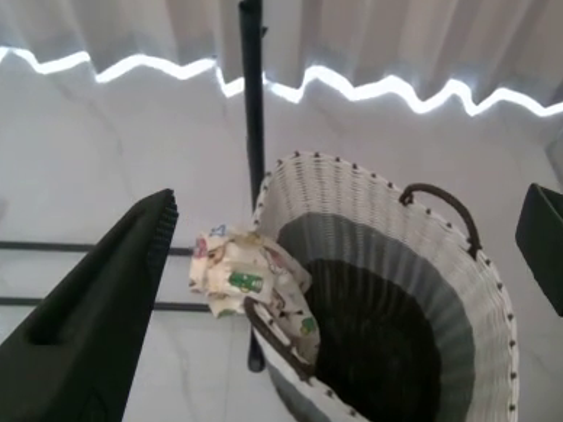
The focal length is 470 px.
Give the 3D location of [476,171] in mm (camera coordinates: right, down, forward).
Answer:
(570, -116, 1329)

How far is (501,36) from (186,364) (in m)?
1.147

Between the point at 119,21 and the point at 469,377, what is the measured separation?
1230 millimetres

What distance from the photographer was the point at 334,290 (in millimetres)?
996

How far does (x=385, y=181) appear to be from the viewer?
2.394 ft

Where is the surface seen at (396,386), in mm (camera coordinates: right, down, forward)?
(231, 349, 921)

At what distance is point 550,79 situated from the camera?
1.279 metres

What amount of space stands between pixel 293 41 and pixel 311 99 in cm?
21.2

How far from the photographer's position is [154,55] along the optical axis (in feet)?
4.648

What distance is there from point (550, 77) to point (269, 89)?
81.7cm

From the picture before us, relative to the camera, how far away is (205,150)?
4.378 ft

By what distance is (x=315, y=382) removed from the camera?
0.569 metres

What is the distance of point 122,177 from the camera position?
1.282 m

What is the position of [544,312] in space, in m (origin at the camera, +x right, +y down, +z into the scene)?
(0.626, 0.241, 1.068)

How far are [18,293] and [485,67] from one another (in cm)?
136.1

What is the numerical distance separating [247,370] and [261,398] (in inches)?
2.59

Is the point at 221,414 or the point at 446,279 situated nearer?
the point at 446,279

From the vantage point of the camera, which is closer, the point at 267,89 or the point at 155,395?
the point at 155,395

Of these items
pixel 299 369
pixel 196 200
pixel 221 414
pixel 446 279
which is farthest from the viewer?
pixel 196 200

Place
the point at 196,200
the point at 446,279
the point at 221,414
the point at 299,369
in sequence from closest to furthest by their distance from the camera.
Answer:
the point at 299,369, the point at 446,279, the point at 221,414, the point at 196,200

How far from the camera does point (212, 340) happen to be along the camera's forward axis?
105.3 centimetres

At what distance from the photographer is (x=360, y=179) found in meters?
0.763
